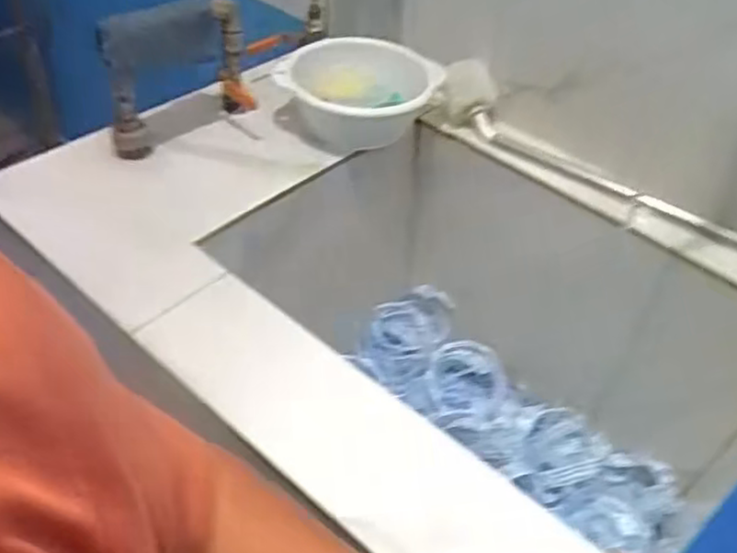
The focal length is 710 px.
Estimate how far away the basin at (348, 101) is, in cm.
103.3
